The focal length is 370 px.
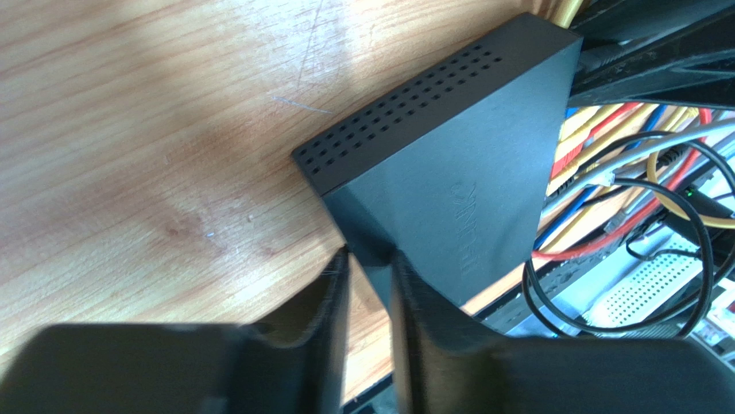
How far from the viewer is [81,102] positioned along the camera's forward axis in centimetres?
8.2

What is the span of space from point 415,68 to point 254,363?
0.115 metres

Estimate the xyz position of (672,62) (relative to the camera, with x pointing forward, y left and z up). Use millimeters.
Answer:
(121, -98, 48)

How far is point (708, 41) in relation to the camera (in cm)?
11.4

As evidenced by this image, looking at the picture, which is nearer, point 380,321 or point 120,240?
point 120,240

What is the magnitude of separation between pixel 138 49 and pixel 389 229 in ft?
0.291

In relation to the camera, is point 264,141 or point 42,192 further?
point 264,141

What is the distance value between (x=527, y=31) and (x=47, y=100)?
13.7 centimetres

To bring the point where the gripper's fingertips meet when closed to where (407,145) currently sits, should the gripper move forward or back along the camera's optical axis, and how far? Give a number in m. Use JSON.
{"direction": "back", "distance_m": 0.040}

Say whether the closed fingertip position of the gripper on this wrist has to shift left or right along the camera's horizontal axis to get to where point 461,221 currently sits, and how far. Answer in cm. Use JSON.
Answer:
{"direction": "right", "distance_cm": 3.8}

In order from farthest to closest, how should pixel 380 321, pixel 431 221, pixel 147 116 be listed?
pixel 380 321
pixel 431 221
pixel 147 116

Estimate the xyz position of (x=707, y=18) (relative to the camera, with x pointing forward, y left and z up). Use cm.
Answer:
(11.4, -10.3, 5.9)

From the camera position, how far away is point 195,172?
4.26 inches

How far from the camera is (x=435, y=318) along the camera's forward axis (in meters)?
0.081

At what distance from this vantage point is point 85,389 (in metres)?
0.030

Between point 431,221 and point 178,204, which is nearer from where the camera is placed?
point 178,204

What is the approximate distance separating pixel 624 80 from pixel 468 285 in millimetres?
128

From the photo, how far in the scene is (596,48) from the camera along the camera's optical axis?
141 millimetres

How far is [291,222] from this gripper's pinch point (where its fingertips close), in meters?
0.034

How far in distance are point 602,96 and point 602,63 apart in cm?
1.2

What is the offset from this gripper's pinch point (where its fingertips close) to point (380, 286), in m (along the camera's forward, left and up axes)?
(0.009, -0.004, -0.013)

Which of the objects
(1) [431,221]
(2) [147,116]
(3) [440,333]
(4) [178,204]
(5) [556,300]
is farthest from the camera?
(5) [556,300]

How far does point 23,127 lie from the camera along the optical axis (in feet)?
0.260

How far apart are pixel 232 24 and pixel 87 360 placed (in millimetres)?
81

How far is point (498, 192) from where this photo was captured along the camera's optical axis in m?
0.158

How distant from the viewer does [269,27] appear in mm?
93

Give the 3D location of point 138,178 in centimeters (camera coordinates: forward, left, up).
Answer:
(10.0, 6.3, 0.9)
